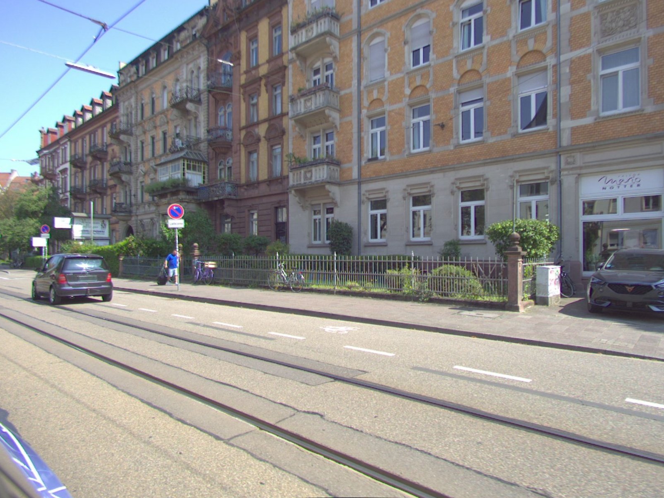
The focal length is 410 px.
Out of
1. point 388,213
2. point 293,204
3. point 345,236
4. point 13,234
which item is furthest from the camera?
point 13,234

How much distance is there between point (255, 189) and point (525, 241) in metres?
18.7

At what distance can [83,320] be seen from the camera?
9249mm

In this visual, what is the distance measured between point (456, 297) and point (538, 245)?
337 centimetres

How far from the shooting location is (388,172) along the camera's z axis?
19.7 meters

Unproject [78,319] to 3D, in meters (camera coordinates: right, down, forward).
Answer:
(-5.57, 1.52, 9.42)

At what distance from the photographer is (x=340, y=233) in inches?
799

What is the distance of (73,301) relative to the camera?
13.3 metres

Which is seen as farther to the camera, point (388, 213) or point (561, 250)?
point (388, 213)

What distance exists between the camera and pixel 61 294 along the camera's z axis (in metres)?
12.5

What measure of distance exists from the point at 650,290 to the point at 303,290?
1008 cm

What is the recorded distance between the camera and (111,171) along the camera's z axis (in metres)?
40.4

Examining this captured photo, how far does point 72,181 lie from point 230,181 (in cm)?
3513

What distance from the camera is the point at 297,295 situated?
1365 cm

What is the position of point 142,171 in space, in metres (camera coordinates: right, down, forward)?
(-17.11, -6.84, 38.33)

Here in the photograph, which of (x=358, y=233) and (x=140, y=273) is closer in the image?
(x=358, y=233)

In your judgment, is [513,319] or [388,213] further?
[388,213]

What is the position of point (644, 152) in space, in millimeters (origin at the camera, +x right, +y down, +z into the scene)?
(10022, -2993, 12784)

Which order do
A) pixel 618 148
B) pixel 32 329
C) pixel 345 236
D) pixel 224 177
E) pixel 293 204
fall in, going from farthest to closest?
pixel 224 177 > pixel 293 204 > pixel 345 236 > pixel 618 148 > pixel 32 329

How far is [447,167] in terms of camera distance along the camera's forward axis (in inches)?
691

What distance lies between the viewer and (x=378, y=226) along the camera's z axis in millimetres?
20494

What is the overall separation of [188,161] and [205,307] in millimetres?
20345

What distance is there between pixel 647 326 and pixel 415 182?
39.6 ft
